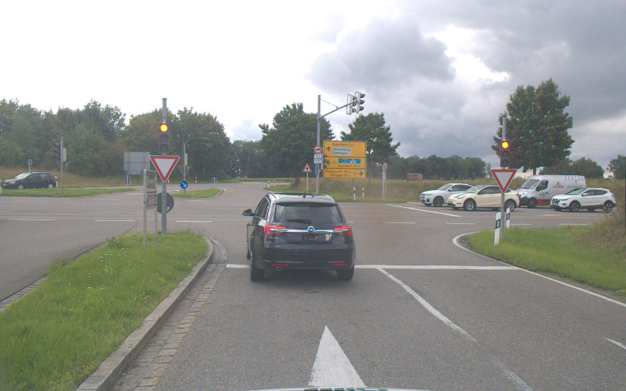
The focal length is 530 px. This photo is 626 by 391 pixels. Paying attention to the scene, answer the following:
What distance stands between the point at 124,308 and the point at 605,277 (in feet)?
27.2

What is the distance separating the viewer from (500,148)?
170 ft

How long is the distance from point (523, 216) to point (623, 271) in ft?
61.8

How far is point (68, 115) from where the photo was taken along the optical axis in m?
77.9

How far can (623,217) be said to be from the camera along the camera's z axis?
16197 millimetres

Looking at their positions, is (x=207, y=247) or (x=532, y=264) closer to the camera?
(x=532, y=264)

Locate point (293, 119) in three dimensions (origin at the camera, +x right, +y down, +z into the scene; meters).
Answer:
(-3.17, -9.15, 68.81)

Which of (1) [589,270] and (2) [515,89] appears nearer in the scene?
(1) [589,270]

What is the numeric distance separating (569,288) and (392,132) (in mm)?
49598

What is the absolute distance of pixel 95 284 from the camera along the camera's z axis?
726cm

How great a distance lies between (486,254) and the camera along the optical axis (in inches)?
531

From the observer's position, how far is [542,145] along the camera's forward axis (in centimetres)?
5078

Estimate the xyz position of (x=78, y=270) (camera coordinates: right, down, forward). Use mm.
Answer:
(-3625, 1132, 7945)

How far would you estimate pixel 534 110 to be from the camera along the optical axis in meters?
50.2

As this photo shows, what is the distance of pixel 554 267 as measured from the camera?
10.8 meters

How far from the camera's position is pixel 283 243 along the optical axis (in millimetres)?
8306

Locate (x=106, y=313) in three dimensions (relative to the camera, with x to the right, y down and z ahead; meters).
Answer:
(-2.32, 1.27, 5.79)

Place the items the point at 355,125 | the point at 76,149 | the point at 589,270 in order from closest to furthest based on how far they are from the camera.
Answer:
1. the point at 589,270
2. the point at 355,125
3. the point at 76,149

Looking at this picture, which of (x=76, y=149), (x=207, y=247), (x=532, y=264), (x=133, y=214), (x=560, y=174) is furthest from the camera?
(x=76, y=149)

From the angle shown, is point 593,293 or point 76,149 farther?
point 76,149

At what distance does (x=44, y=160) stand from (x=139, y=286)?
77028mm

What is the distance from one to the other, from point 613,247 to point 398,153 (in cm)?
4605

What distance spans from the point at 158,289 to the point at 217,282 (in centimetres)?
181
